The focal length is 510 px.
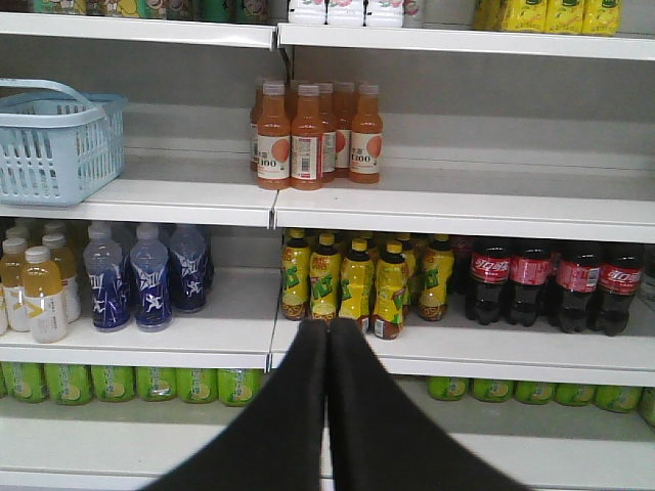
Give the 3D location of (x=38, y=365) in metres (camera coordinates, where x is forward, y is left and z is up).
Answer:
(1.172, 0.655, -0.311)

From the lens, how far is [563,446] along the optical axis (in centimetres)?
113.1

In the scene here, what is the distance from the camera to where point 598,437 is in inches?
45.75

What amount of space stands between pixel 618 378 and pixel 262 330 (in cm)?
71.1

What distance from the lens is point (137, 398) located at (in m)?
1.23

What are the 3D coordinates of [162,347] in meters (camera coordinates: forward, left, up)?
(0.999, 0.318, -0.230)

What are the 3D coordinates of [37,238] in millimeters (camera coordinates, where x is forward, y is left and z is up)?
(1039, 582, -18)

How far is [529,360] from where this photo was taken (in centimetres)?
100.6

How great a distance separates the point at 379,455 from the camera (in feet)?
0.22

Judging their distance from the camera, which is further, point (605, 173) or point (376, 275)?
point (605, 173)

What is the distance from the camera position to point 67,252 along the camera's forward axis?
1017 mm

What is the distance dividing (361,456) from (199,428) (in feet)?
3.92

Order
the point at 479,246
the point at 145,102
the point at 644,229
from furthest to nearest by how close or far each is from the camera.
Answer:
the point at 145,102 → the point at 479,246 → the point at 644,229

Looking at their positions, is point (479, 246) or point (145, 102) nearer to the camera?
point (479, 246)

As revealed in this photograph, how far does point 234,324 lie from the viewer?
42.59 inches

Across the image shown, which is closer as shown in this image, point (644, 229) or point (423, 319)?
point (644, 229)

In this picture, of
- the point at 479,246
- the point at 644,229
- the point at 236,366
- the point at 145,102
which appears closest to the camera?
the point at 644,229

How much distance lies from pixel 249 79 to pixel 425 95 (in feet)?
1.31

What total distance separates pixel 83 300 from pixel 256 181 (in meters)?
0.47

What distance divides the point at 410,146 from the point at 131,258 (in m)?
0.66

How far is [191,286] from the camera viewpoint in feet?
3.61

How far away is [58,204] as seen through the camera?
2.744ft

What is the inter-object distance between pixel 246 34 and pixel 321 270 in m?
0.47
